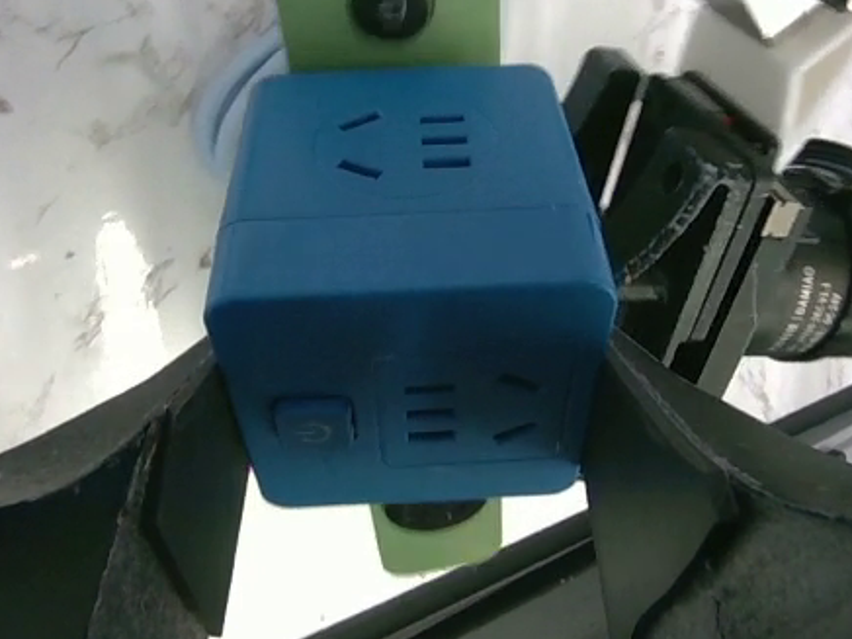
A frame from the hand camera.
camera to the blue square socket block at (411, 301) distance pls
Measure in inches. 4.1 in, roughly.
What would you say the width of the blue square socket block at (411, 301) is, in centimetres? The blue square socket block at (411, 301): about 5.6 cm.
